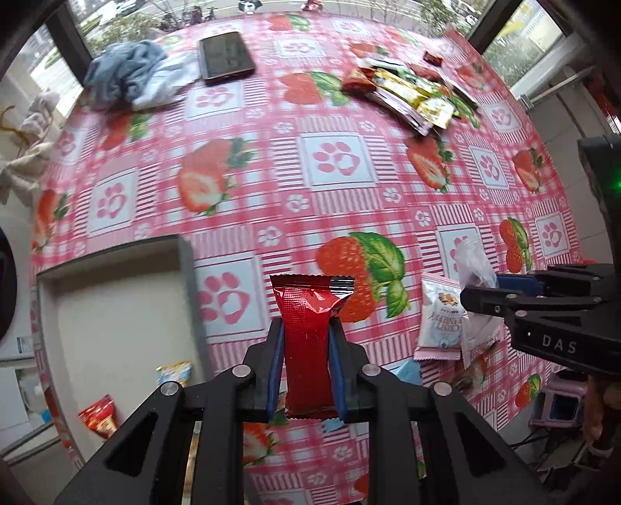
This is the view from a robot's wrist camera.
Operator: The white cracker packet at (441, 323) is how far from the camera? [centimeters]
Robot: 19.5 centimeters.
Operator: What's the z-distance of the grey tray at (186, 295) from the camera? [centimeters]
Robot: 15.9 centimeters.
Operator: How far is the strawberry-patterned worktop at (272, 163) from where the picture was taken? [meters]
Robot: 0.223 meters.
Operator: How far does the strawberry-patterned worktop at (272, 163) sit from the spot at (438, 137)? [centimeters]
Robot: 23.2 centimeters.
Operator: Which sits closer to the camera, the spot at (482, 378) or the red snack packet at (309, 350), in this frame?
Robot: The red snack packet at (309, 350).
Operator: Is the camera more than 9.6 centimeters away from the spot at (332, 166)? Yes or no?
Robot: Yes.
